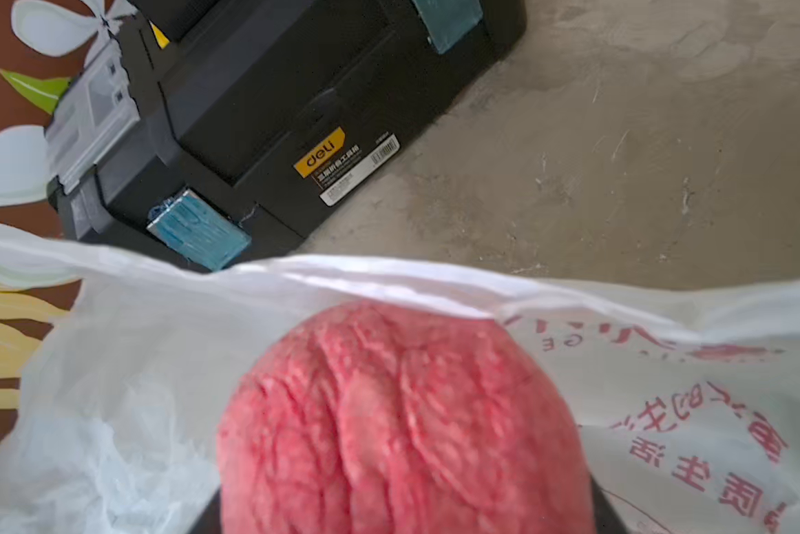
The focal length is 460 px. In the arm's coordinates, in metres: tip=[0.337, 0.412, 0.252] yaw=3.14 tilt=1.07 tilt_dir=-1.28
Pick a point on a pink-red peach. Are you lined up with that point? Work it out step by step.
Pink-red peach: pixel (406, 450)
Going straight down, the gripper lands at: (362, 498)
Offset right in the image ~ 0.021 m
Offset up in the image ~ 0.004 m
Image right, in the arm's axes = (cos(yaw), sin(yaw)) = (cos(3.14), sin(3.14)) = (-1.000, 0.002)
Image up, in the arm's axes = (-sin(yaw), cos(yaw)) = (-0.002, -1.000)
Move = offset right * image right + offset up * image up = 0.021 * (-1.000, 0.002) + 0.004 * (-0.002, -1.000) = (-0.021, -0.004) m
Target = tip + move = (0.337, 0.412) + (-0.021, -0.004) = (0.316, 0.408) m
Distance to move = sqrt((-0.021)**2 + (-0.004)**2) = 0.021 m
Lined up (within 0.02 m)? 0.021 >= 0.02, so no
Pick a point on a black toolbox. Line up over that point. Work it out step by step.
Black toolbox: pixel (308, 36)
Going straight down, the gripper lands at: (362, 498)
Offset right in the image ~ -0.083 m
Offset up in the image ~ 0.269 m
Image right, in the arm's axes = (cos(yaw), sin(yaw)) = (cos(3.14), sin(3.14)) = (-1.000, 0.002)
Image up, in the arm's axes = (-sin(yaw), cos(yaw)) = (-0.002, -1.000)
Move = offset right * image right + offset up * image up = -0.083 * (-1.000, 0.002) + 0.269 * (-0.002, -1.000) = (0.082, -0.269) m
Target = tip + move = (0.337, 0.412) + (0.082, -0.269) = (0.419, 0.143) m
Distance to move = sqrt(0.082**2 + (-0.269)**2) = 0.281 m
Already lined up (within 0.02 m)? 0.281 >= 0.02, so no
